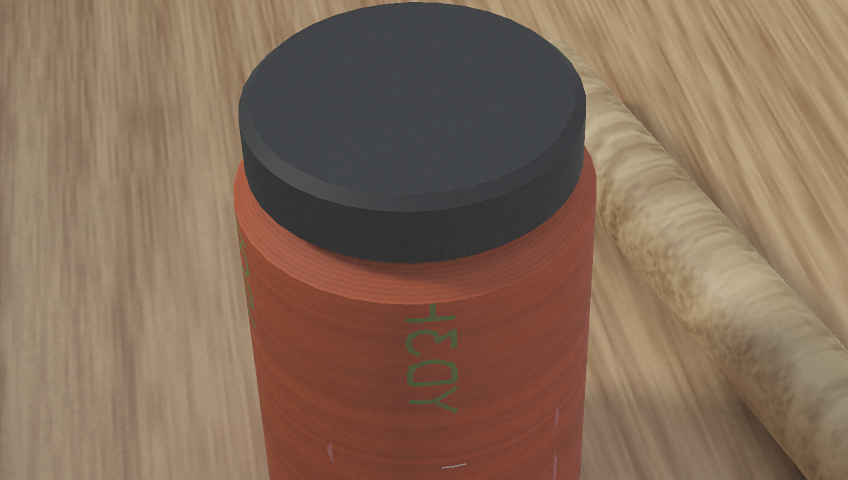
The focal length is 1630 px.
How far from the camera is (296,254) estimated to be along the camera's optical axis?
10.98 inches

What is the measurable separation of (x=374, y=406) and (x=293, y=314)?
0.88 inches

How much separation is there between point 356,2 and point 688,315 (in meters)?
0.180

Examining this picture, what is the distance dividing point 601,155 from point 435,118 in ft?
0.455

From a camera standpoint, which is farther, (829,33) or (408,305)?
(829,33)

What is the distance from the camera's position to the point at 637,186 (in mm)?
399

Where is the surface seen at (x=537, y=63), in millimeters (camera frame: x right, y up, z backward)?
(20, 31, -290)

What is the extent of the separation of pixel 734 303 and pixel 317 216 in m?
0.133

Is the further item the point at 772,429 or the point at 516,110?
the point at 772,429

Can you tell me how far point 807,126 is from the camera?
0.455 meters

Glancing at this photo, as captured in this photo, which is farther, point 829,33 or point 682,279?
point 829,33

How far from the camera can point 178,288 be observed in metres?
0.411

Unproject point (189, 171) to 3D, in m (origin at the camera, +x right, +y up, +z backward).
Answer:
(-0.064, 0.019, -0.447)

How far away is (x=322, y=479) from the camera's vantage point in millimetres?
311

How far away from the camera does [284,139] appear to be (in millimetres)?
275

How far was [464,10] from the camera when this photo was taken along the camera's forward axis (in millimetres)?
303

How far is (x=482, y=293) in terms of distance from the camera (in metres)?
0.274

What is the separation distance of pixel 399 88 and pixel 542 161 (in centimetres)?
3.1

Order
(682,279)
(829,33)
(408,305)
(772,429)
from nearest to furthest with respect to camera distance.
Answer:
(408,305) < (772,429) < (682,279) < (829,33)

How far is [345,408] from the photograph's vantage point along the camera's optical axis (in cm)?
29.3

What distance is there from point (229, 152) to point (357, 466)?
0.556 ft

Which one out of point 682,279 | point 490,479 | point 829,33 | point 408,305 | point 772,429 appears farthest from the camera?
point 829,33

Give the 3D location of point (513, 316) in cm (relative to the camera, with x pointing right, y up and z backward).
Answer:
(1.5, -1.3, -28.1)
